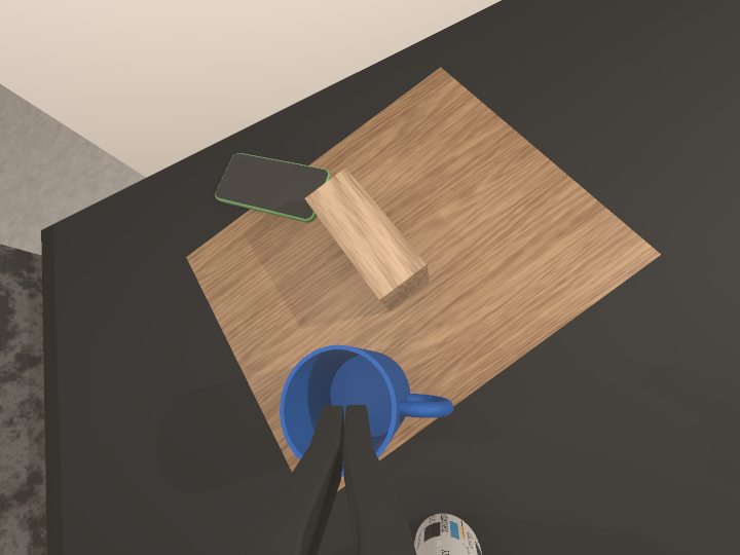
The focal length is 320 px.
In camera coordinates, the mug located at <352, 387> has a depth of 0.30 m.
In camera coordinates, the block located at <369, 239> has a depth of 0.28 m.
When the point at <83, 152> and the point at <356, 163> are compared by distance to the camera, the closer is the point at <356, 163>.
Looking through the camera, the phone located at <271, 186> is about 0.38 m away.
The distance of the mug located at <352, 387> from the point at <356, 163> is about 0.25 m.
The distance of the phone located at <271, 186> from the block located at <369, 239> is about 0.18 m.
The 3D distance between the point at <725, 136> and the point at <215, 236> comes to 0.54 m.
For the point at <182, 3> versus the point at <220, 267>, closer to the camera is the point at <220, 267>.
